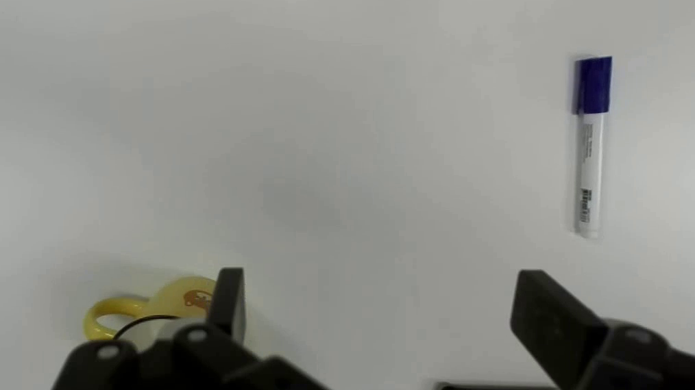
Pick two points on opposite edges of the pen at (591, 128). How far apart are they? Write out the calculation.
Real size ≈ 13.0 cm
Edges: (585, 237), (596, 58)
Size in the image = √((596 - 585)² + (237 - 58)²) = 179 px
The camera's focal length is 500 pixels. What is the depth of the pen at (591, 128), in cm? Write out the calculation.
Depth = focal length · real size / size in the image = 500 · 13.0 / 179 = 36.3 cm
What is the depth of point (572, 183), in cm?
38.3
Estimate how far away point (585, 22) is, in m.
0.348
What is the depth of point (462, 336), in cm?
43.1
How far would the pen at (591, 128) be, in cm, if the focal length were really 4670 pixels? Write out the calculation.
Depth = focal length · real size / size in the image = 4670 · 13.0 / 179 = 339.2 cm
